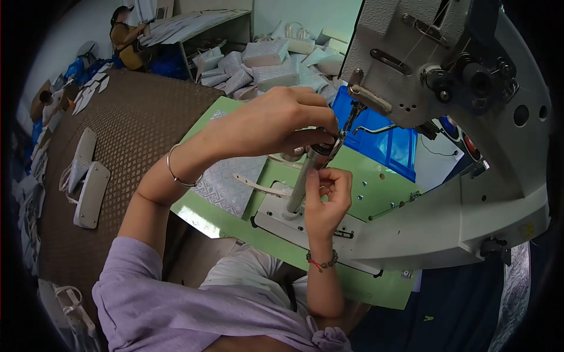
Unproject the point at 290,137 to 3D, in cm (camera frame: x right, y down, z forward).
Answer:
(0.4, -3.9, 18.3)

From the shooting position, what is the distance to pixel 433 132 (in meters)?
0.154

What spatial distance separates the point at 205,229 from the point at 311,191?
1.598 ft

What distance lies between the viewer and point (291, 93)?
0.162 m

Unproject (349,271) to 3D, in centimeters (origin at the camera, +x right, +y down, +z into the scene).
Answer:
(23.2, 35.2, 56.8)

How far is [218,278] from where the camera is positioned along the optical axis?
456 mm

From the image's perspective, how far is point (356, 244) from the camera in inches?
22.78

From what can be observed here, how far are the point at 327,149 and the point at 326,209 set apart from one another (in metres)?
0.084

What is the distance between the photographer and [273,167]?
2.268ft

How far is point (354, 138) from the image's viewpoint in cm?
79.4

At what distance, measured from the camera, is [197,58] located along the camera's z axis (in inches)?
64.17

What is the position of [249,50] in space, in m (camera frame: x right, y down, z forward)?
(-0.299, -1.012, 1.191)

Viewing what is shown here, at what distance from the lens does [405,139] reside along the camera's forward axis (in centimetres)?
83.0

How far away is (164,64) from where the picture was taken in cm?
190.3
